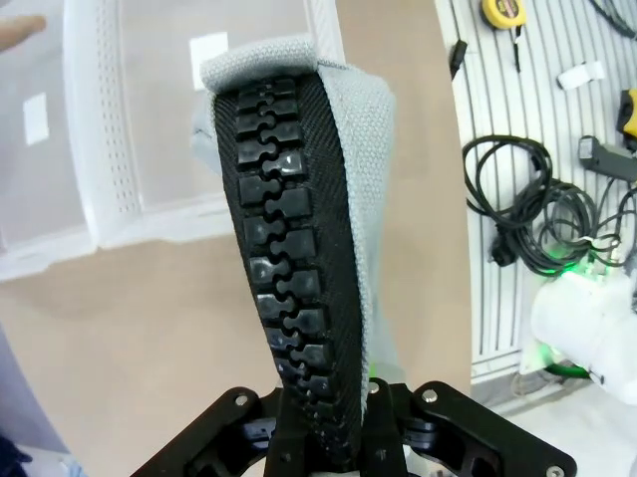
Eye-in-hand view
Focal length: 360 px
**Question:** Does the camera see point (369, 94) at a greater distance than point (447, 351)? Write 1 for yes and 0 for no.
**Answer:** 0

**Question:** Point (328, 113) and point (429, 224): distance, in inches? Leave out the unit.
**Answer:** 11.5

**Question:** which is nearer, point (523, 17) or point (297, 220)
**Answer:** point (297, 220)

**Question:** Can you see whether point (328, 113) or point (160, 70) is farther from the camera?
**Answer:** point (160, 70)

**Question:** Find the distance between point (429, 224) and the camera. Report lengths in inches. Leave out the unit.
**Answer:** 13.4

